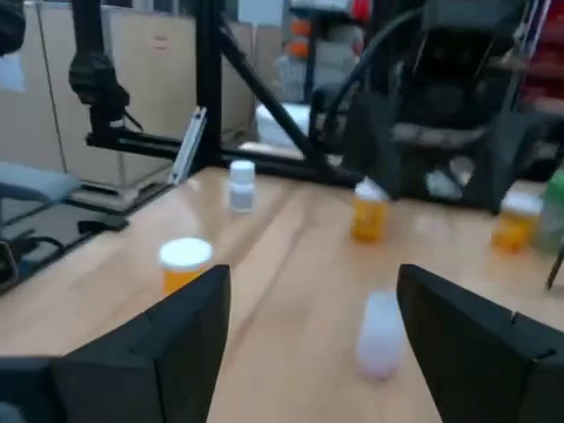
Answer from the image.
**Within the frame, could more equal-width items be lined up side by side to the right of the cap seen at column 185, row 252 than to its left?**
Yes.

**Pulling a blind down over this picture from the top, which disappears first: the orange medicine bottle seen at column 370, row 200 or the white bottle seen at column 381, row 348?**
The orange medicine bottle.

**If a fog effect that thickens with distance were added to this image, which of the orange medicine bottle seen at column 370, row 200 or the cap seen at column 185, row 252 would look more washed out?**
The orange medicine bottle.

**Compared with the white bottle seen at column 381, row 348, which side edge of the frame is the cap seen at column 185, row 252 closer to, right or left?**
Left.

